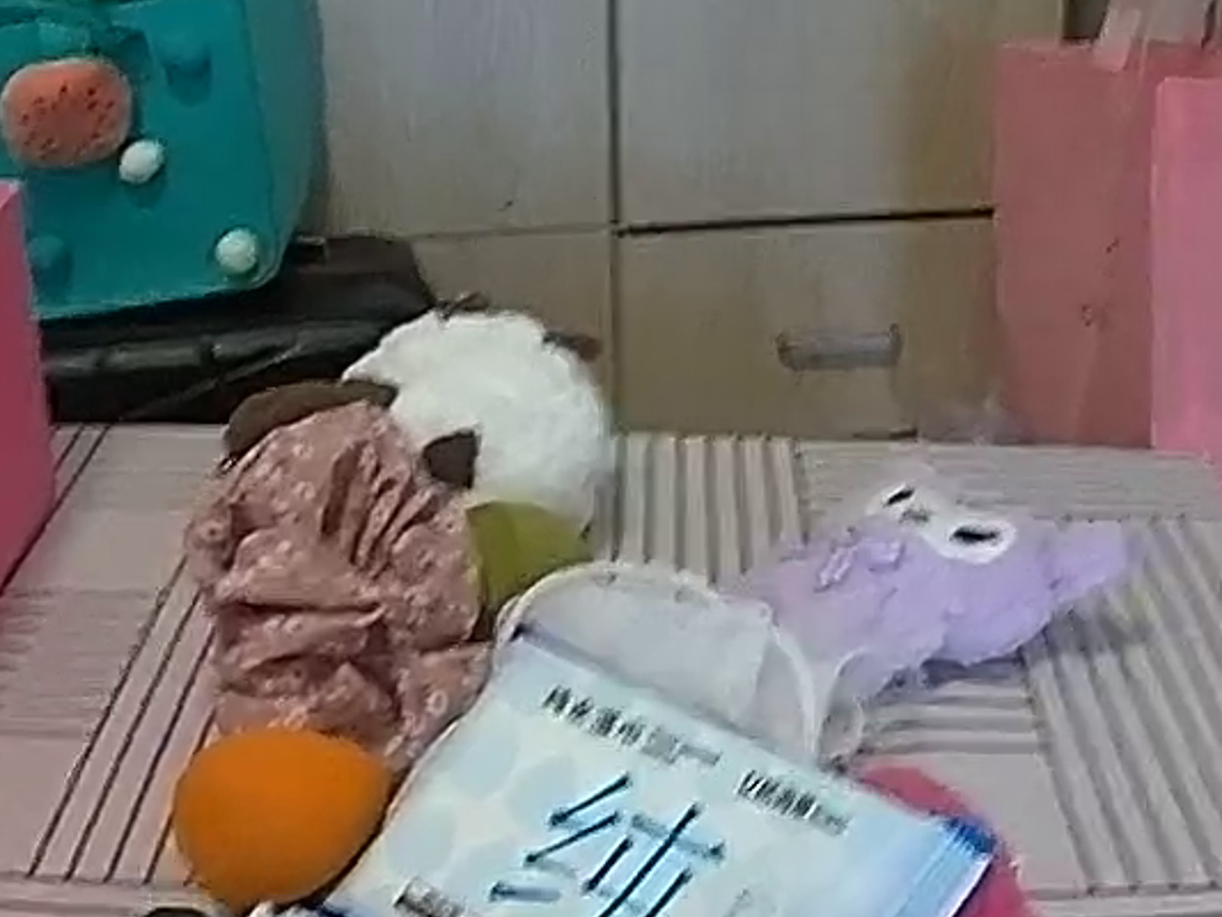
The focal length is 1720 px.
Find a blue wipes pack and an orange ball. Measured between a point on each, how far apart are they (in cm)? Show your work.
Blue wipes pack: at (652, 888), depth: about 34.2 cm
Orange ball: at (273, 810), depth: about 36.8 cm
Offset across the image: about 8.7 cm
Depth offset = 36.8 - 34.2 = 2.6 cm
Total distance = sqrt(offset across the image^2 + depth offset^2) = sqrt(8.7^2 + 2.6^2) = 9.1 cm
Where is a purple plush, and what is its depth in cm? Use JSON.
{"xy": [945, 558], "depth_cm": 46.5}
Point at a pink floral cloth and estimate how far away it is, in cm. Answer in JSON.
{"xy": [331, 567], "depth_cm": 41.4}
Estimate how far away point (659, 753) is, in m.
0.364
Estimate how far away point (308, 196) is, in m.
1.236
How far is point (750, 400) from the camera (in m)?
1.386
